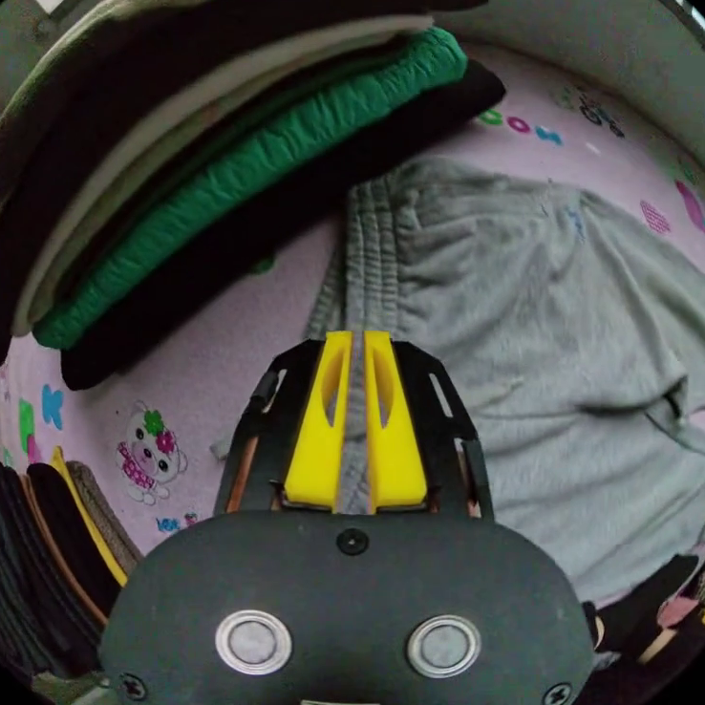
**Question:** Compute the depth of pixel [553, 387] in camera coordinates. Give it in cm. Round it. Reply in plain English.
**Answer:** The z-distance from the camera to pixel [553, 387] is 21cm.

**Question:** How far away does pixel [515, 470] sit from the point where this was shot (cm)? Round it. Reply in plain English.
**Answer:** In this image, the depth of pixel [515, 470] is roughly 20cm.

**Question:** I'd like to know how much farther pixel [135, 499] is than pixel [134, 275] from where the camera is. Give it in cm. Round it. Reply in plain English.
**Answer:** The depth gap between pixel [134, 275] and the farther pixel [135, 499] is 7cm.

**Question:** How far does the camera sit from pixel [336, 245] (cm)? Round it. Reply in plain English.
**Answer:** The photo places pixel [336, 245] at a depth of 25cm.

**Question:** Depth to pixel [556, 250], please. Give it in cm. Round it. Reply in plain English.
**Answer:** Along the camera's viewing axis, pixel [556, 250] is 21cm out.

